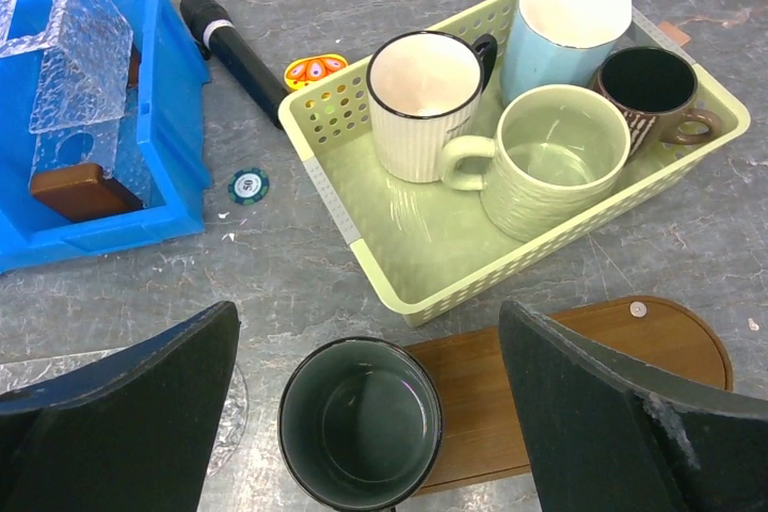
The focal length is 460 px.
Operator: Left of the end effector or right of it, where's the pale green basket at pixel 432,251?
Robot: Right
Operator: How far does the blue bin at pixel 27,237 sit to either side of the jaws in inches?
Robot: Left by 11.3 in
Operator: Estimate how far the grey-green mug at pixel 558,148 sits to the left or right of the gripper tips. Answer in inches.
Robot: Right by 6.3 in
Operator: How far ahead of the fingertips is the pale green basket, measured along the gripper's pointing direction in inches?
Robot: 6.8 in
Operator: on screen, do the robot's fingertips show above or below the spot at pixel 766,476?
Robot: Above
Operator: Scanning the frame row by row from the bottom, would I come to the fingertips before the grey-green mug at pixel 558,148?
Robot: Yes
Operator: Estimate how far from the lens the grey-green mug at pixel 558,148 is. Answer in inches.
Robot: 15.4 in
